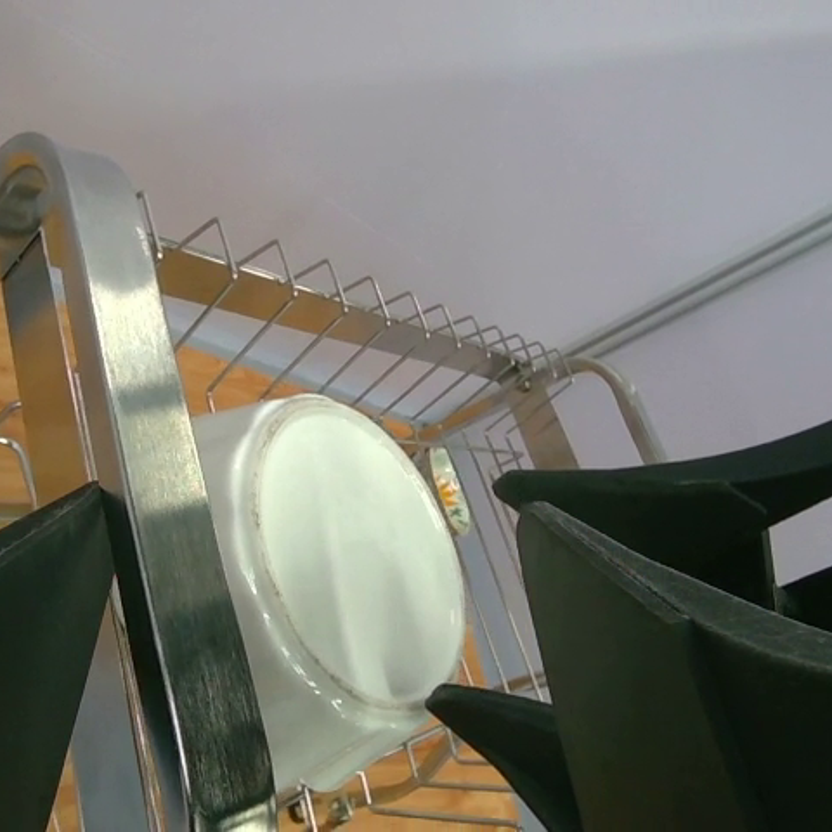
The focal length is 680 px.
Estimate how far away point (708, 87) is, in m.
0.609
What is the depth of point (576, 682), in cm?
11.3
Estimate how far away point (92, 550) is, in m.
0.129
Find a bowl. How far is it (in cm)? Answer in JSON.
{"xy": [338, 565], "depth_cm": 21.2}
